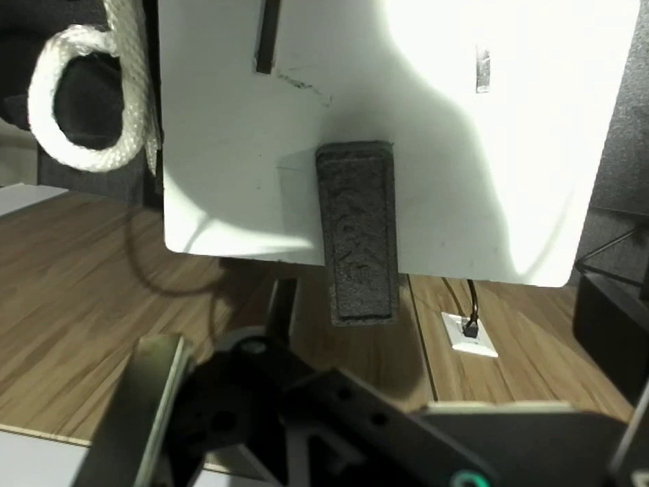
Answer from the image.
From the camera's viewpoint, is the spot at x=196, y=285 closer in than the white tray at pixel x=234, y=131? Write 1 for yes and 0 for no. 0
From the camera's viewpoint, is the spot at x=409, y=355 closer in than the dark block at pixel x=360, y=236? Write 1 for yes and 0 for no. 0
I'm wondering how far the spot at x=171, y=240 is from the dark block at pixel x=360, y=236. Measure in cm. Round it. 15 cm
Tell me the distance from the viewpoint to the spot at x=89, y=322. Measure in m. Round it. 0.78 m
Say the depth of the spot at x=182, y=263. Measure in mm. 1052 mm
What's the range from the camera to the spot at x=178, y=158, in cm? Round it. 36 cm
